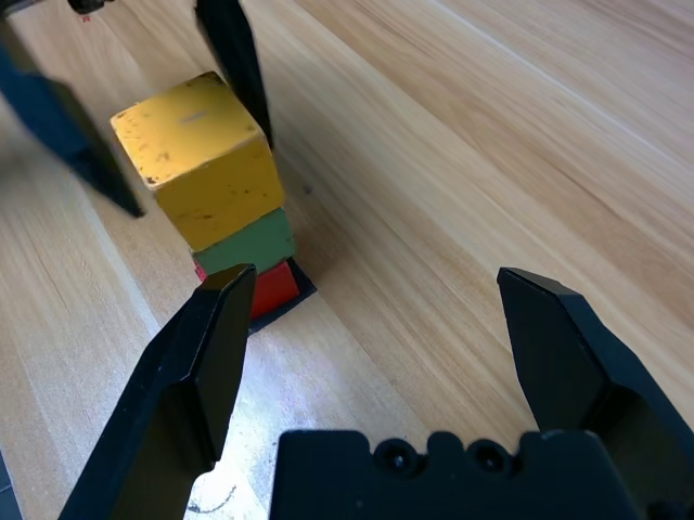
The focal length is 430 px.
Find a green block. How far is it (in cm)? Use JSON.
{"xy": [264, 243], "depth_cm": 18.4}
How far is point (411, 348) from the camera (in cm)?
22.0
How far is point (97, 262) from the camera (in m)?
0.26
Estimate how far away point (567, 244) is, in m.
0.24
